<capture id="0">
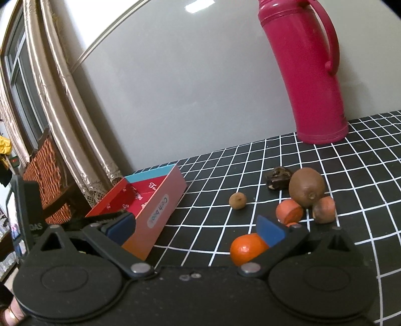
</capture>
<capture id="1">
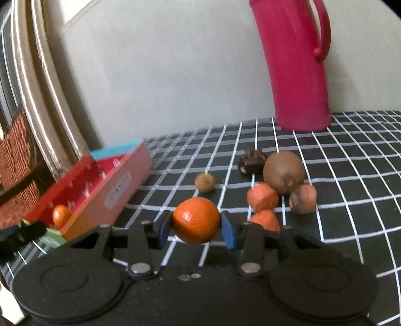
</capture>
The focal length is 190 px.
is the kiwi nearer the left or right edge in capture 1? Right.
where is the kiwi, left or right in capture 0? Right.
